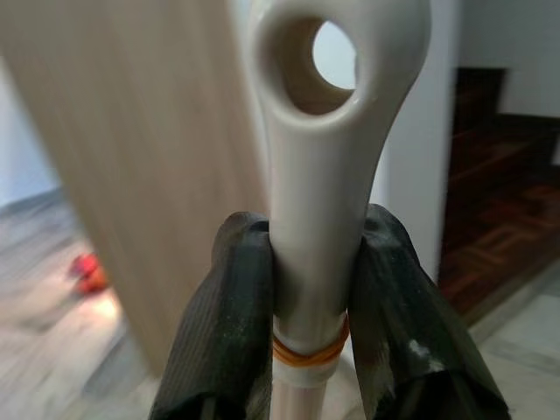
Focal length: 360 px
The distance between the lens and pixel (113,182) is 801 millimetres.
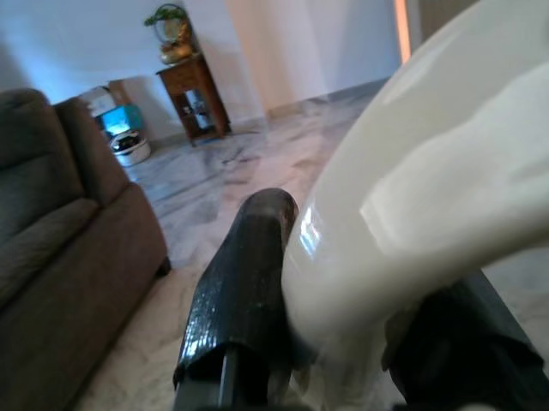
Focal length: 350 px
The distance between the lens and pixel (391,122) is 59 millimetres.
